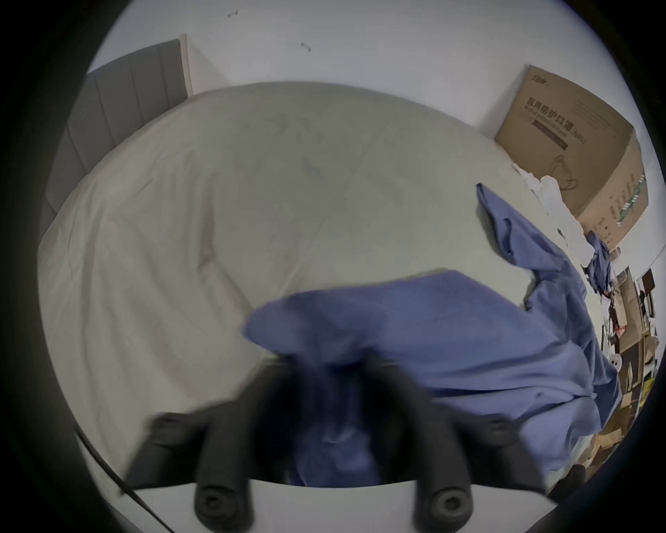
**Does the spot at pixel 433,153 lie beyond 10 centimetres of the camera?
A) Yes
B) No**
A

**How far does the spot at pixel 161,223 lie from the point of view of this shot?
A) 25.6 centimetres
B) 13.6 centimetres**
B

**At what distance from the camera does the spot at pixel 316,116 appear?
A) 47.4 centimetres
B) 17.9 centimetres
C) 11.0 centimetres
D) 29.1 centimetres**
D

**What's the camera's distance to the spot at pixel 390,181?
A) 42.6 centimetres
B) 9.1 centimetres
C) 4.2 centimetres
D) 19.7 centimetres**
D

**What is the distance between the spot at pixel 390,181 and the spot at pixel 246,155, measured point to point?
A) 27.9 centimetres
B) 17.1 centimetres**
B

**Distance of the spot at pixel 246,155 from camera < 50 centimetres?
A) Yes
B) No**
A

